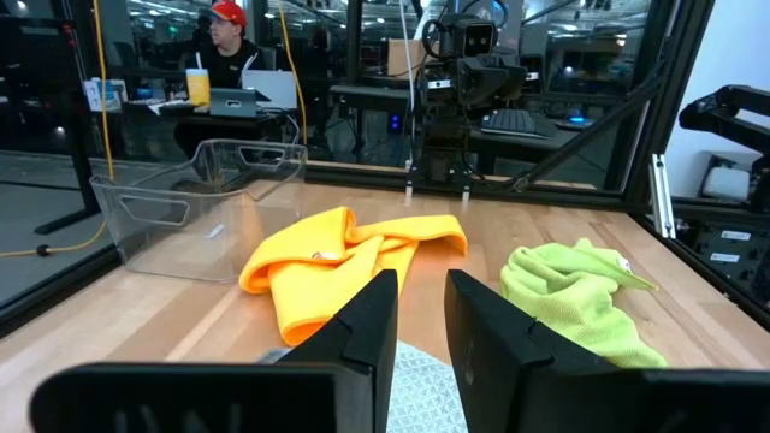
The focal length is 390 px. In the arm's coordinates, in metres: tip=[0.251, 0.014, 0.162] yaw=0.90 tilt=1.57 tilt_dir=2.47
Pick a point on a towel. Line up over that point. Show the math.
Towel: pixel (560, 278)
Spot straight below the gripper: below the image
Gap right in the image ≈ 0.182 m
Gap up in the image ≈ 0.273 m
Image right, in the arm's axes = (cos(yaw), sin(yaw)) = (cos(0.90), sin(0.90)) = (0.622, 0.783)
Image up, in the arm's axes = (-sin(yaw), cos(yaw)) = (-0.783, 0.622)
Move = gap right × image right + gap up × image up = 0.182 × (0.622, 0.783) + 0.273 × (-0.783, 0.622) = (-0.101, 0.312) m
New position = tip + move = (0.251, 0.014) + (-0.101, 0.312) = (0.150, 0.326) m
Length of the move = √((-0.101)² + 0.312²) = 0.328 m
Lined up before the move (within 0.02 m)? 0.328 ≥ 0.02, so no
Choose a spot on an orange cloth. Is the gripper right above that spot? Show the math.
Orange cloth: pixel (317, 262)
Spot straight below the gripper: below the image
Gap right in the image ≈ -0.078 m
Gap up in the image ≈ 0.279 m
Image right, in the arm's axes = (cos(yaw), sin(yaw)) = (cos(0.90), sin(0.90)) = (0.622, 0.783)
Image up, in the arm's axes = (-sin(yaw), cos(yaw)) = (-0.783, 0.622)
Move = gap right × image right + gap up × image up = -0.078 × (0.622, 0.783) + 0.279 × (-0.783, 0.622) = (-0.267, 0.112) m
New position = tip + move = (0.251, 0.014) + (-0.267, 0.112) = (-0.016, 0.126) m
Length of the move = √((-0.267)² + 0.112²) = 0.290 m
Lined up (within 0.02 m)? 0.290 ≥ 0.02, so no
